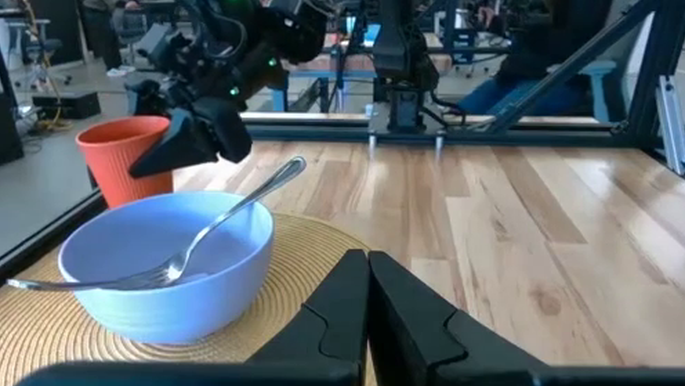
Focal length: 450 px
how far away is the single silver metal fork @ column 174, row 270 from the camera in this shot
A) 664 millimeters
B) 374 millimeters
B) 374 millimeters
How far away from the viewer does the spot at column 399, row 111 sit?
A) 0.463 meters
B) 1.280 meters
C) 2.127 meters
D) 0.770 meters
D) 0.770 meters
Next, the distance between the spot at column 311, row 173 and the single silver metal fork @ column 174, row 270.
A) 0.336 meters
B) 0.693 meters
A) 0.336 meters
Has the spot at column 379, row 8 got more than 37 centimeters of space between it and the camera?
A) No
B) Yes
B) Yes
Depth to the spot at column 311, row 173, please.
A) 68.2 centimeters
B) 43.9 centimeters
A) 68.2 centimeters
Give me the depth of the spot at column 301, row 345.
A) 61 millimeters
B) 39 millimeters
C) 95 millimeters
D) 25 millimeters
A) 61 millimeters
